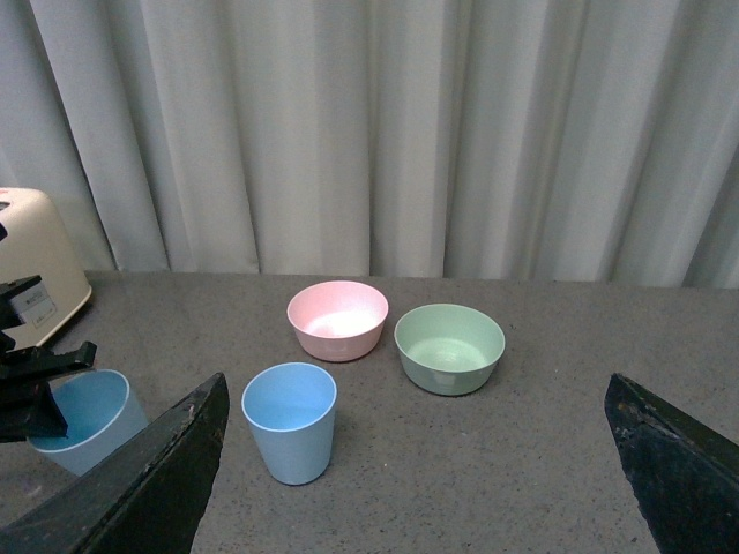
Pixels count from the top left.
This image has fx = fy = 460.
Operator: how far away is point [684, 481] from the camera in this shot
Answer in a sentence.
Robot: Along the camera's viewing axis, point [684, 481] is 7.8 centimeters out.
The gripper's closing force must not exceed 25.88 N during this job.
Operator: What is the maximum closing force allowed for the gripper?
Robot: The maximum closing force allowed is 25.88 N.
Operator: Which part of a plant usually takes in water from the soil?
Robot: The roots
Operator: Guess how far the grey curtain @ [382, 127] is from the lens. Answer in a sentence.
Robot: In this image, the depth of the grey curtain @ [382, 127] is roughly 61.6 centimeters.
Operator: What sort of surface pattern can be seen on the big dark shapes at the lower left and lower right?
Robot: A fine woven, carbon-fibre-like pattern
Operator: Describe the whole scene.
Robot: Several pastel cups and bowls sit on a dark grey surface, with pale curtains hanging behind. A black mechanical part overlaps a tipped cup at the left, near a cream-coloured object with rounded corners. Dark gripper-like shapes reach in from both lower corners.
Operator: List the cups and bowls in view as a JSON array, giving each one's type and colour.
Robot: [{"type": "bowl", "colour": "pink"}, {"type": "bowl", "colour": "green"}, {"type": "cup", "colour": "blue"}, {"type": "cup", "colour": "blue"}]
